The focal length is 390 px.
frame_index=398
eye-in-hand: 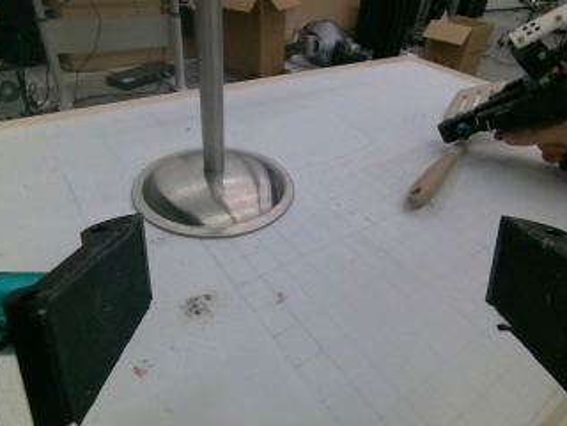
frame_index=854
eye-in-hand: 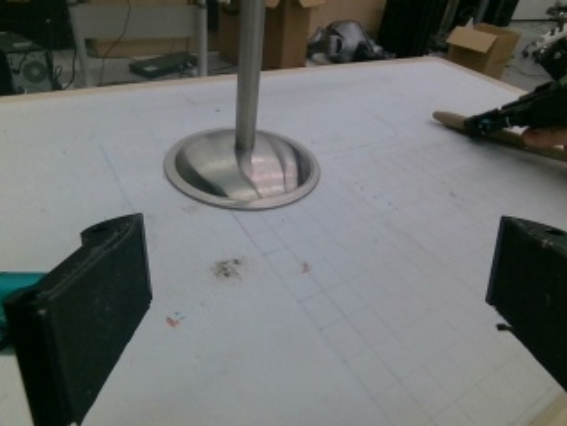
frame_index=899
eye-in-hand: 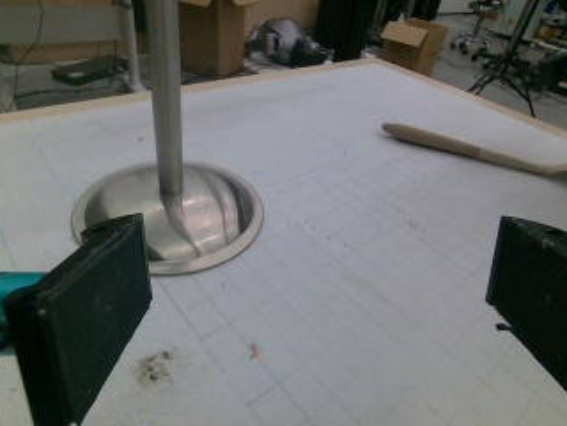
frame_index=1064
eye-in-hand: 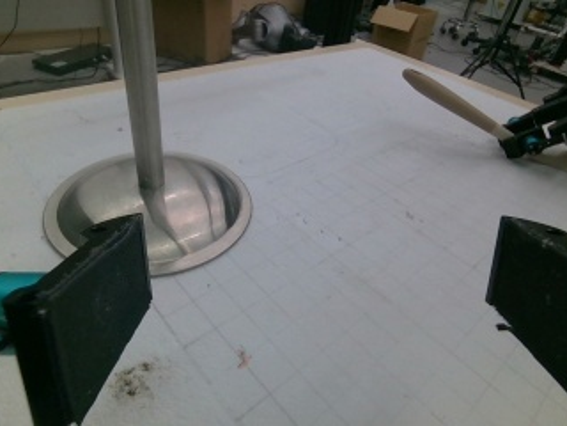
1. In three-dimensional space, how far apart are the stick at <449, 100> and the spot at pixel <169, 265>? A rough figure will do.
35 cm
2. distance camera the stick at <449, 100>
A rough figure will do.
42 cm
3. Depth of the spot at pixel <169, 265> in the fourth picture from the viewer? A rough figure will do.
25 cm
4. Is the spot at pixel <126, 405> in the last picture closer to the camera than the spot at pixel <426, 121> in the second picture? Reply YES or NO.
YES
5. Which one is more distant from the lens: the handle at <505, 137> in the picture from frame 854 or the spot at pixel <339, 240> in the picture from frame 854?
the handle at <505, 137> in the picture from frame 854
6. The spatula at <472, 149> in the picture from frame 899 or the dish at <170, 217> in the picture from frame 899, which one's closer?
the dish
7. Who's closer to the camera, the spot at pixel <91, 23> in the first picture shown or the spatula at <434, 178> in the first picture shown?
the spatula at <434, 178> in the first picture shown
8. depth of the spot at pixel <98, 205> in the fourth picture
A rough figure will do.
28 cm
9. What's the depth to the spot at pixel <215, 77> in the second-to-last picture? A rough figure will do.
223 cm
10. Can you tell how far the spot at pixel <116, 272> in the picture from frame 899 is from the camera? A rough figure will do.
7 cm
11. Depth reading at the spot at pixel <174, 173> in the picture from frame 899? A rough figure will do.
29 cm
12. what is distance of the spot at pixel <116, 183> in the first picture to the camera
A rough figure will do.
36 cm
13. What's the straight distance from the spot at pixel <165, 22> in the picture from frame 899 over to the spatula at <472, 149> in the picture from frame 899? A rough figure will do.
38 cm
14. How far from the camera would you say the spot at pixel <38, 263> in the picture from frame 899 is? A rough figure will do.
26 cm
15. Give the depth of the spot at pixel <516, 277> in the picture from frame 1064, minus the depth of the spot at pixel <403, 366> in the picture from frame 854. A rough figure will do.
-14 cm
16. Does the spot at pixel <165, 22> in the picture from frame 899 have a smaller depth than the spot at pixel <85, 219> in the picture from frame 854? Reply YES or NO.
YES
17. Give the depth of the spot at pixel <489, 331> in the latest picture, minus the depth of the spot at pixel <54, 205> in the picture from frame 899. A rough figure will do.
-6 cm
